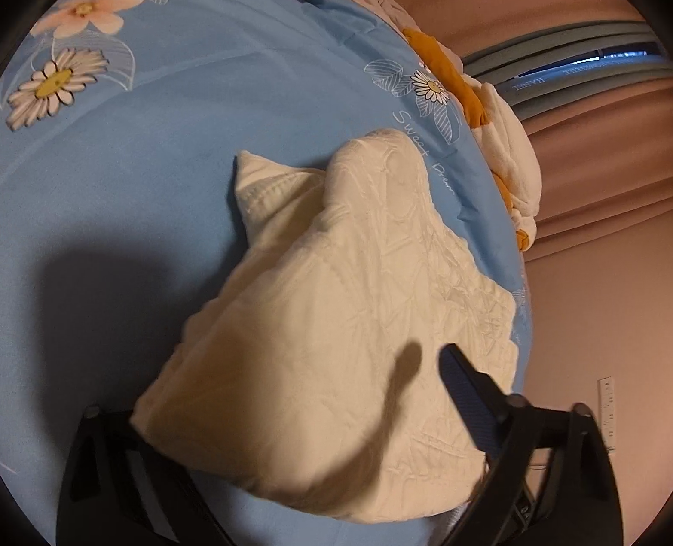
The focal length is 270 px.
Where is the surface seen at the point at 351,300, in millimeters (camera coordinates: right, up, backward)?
(5, -9, -89)

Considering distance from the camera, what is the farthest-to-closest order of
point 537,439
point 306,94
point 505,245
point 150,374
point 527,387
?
point 527,387 → point 505,245 → point 306,94 → point 150,374 → point 537,439

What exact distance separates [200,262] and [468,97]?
0.658 m

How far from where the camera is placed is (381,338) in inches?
4.09

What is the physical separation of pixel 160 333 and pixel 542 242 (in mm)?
2077

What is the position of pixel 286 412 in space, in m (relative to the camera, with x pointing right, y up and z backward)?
(-0.013, -0.037, -0.062)

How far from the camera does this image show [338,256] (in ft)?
0.294

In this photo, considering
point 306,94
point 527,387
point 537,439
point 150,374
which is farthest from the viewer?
point 527,387

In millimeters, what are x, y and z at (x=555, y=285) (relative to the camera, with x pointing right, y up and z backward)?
(1420, -77, -1288)

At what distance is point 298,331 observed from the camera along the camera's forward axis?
2.80 inches

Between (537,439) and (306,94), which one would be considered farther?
(306,94)

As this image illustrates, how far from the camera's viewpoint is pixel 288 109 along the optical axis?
181mm

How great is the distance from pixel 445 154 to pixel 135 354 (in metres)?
0.455

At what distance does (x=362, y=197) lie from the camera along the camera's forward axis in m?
0.116

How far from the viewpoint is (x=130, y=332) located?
0.083 m

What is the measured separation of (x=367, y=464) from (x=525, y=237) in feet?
2.959

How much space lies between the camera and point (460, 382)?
0.283 feet

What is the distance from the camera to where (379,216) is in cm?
12.4

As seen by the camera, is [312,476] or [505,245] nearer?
[312,476]

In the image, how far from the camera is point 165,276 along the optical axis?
0.329ft

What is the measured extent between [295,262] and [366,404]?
0.182 feet

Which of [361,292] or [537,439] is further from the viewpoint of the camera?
[361,292]

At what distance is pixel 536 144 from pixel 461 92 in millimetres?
1038
